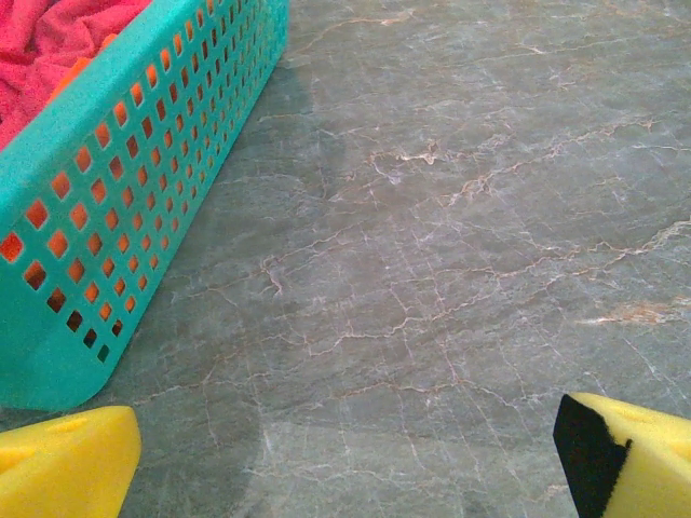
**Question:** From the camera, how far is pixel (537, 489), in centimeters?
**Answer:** 13.6cm

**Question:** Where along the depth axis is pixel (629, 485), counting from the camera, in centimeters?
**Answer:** 7.1cm

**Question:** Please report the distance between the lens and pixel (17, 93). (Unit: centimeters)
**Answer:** 17.8cm

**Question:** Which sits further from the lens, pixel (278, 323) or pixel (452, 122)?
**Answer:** pixel (452, 122)

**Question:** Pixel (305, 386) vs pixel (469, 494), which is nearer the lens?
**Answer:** pixel (469, 494)

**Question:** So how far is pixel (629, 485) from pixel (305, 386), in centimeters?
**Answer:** 11.2cm

